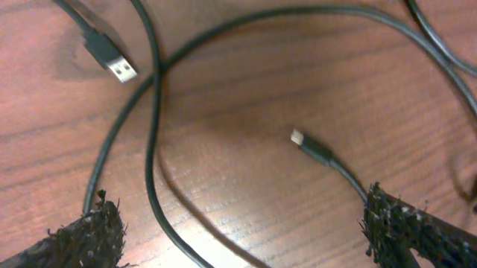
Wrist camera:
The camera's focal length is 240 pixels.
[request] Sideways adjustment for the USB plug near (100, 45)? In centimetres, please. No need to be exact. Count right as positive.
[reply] -8
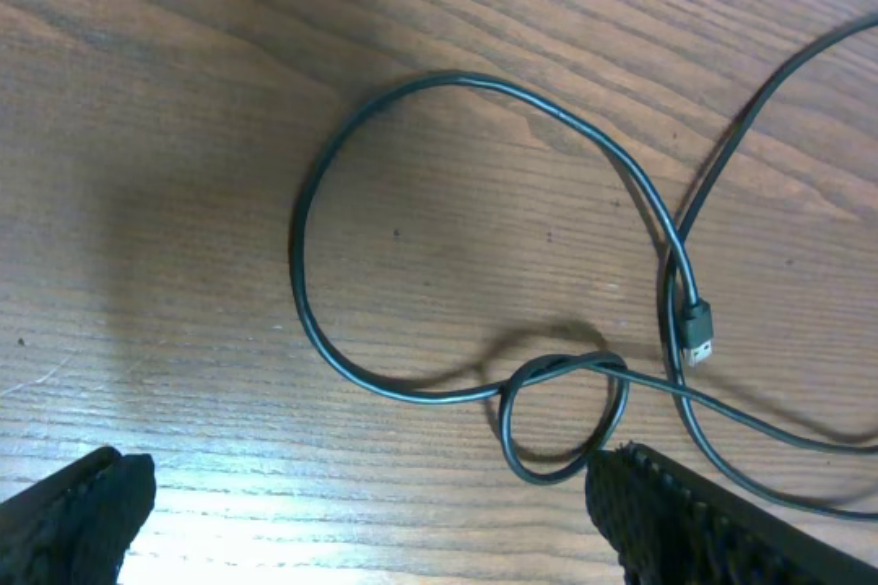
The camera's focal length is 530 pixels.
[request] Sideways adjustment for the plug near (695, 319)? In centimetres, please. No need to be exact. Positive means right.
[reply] +14
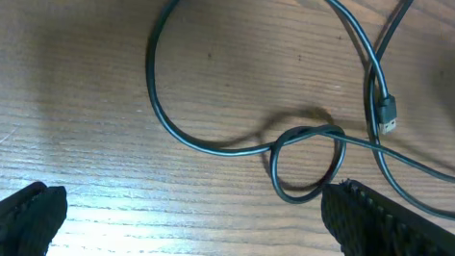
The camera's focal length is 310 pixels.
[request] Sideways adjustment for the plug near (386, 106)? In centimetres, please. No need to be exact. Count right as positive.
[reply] +14
